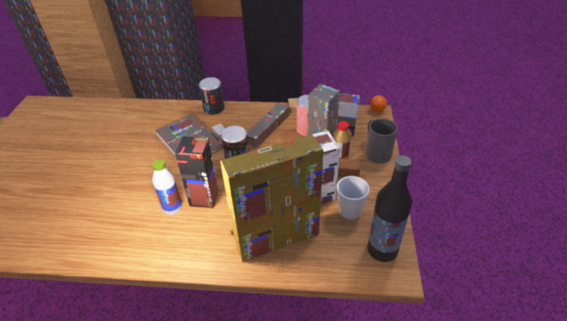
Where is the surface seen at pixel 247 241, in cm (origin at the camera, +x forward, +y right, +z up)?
(97.0, -8.3, -18.7)

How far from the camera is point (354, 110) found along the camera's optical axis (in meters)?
1.328

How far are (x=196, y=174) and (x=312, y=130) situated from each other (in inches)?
14.69

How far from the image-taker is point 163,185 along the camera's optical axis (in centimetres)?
105.2

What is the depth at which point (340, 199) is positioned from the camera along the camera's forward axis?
1.063m

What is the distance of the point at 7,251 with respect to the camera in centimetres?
105.9

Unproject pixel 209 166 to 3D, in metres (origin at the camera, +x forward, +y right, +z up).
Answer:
(1.080, -0.191, -0.015)

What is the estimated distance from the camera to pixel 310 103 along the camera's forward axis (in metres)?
1.173

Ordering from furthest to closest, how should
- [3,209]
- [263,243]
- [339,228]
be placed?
[3,209], [339,228], [263,243]

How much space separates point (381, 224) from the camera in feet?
3.027

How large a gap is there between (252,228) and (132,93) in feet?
5.912

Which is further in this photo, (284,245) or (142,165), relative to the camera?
(142,165)

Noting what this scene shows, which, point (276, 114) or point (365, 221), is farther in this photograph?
point (276, 114)

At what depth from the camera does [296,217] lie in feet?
3.227

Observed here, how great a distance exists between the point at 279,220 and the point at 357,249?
0.221 meters

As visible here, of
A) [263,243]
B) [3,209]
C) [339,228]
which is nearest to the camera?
[263,243]

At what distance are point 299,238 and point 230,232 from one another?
0.177 meters

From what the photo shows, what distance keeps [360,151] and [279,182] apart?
19.29 inches

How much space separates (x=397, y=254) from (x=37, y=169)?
3.538 ft

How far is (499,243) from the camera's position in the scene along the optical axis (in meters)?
1.966

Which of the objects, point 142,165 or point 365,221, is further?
point 142,165

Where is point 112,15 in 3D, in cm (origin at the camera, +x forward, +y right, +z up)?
(215.7, -88.3, 74.8)

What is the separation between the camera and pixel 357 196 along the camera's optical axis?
1.119 m
